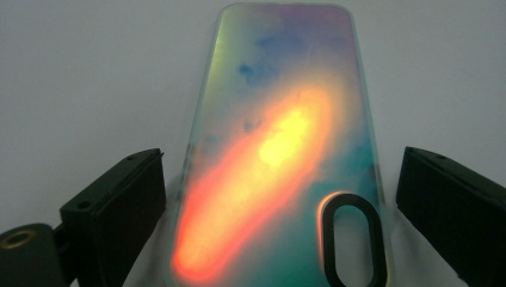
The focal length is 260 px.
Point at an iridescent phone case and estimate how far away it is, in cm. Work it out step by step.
Pixel: (282, 163)
Edges: (190, 145), (374, 145)
Apparent size = 374 - 190 = 184 px
True size ≈ 7.9 cm
Distance = focal length · true size / apparent size = 260 · 7.9 / 184 = 11.2 cm
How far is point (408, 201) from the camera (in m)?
0.083
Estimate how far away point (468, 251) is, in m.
0.064
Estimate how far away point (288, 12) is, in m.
0.150
